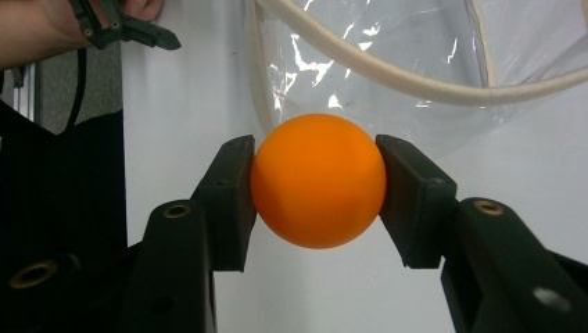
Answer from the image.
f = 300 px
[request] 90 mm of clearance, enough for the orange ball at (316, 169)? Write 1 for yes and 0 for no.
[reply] 1
